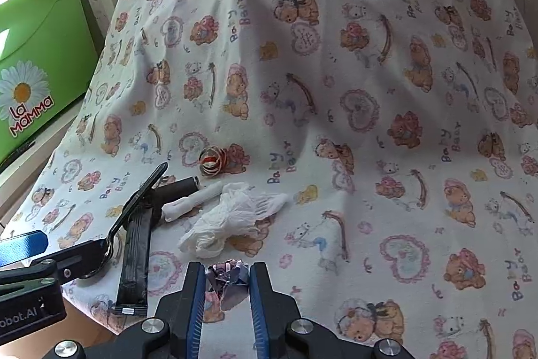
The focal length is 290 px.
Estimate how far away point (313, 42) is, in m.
0.20
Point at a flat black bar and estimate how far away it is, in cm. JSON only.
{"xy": [136, 256], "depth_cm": 19.4}
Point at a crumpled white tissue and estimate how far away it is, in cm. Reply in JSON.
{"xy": [227, 218], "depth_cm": 18.4}
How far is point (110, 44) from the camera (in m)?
0.38
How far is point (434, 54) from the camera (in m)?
0.17
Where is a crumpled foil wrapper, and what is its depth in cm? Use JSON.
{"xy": [227, 279], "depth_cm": 12.1}
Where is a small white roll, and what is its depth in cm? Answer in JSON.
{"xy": [190, 202], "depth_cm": 22.3}
